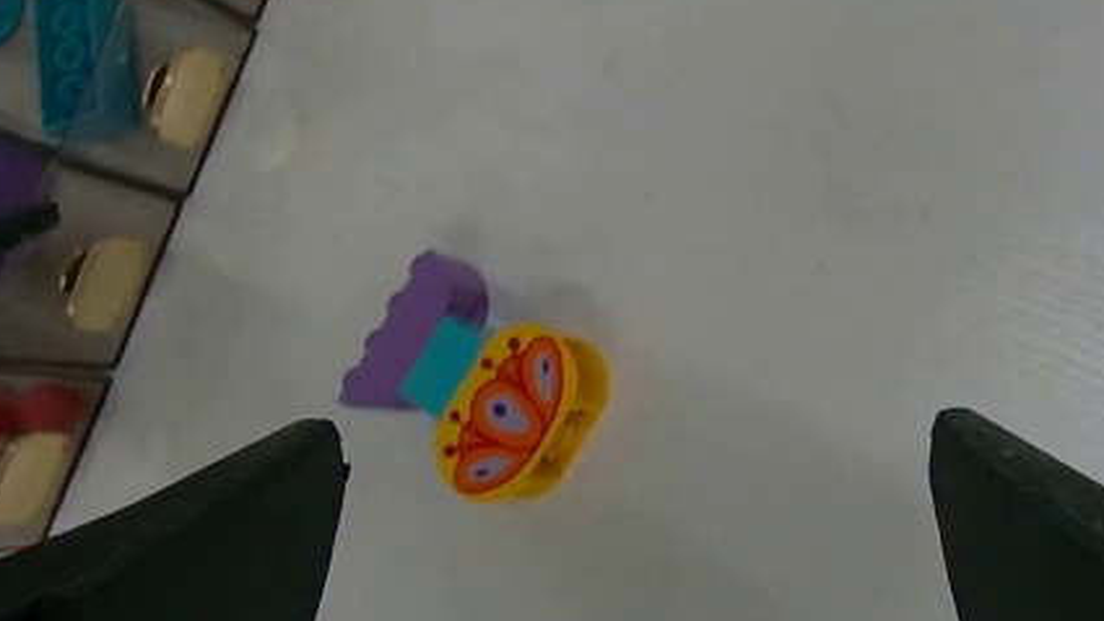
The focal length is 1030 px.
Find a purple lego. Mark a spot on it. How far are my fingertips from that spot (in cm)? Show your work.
Where the fingertips would meet: at (634, 436), depth ~ 14.9 cm
Purple lego: at (442, 289), depth ~ 35.5 cm
Forward = object depth - fingertip depth = 35.5 - 14.9 = 20.6 cm
Right of the fingertips ~ -7.3 cm
Down from the fingertips ~ -2.4 cm
Straight-line distance = sqrt(forward**2 + right**2 + down**2) = sqrt(20.6**2 + (-7.3)**2 + (-2.4)**2) = 22.0 cm
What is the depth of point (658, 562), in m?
0.35
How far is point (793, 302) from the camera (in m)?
0.35
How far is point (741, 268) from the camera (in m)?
0.36
